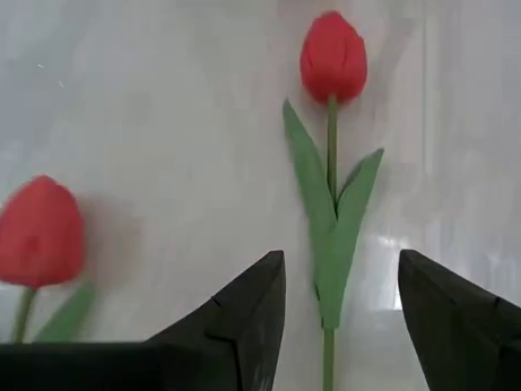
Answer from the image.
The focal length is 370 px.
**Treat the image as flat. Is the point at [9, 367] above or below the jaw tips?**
below

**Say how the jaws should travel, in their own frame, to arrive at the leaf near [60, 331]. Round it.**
left by 12 centimetres, down by 5 centimetres, forward by 3 centimetres

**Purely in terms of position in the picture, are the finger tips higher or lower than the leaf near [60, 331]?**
higher

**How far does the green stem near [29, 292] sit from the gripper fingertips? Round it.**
about 14 centimetres

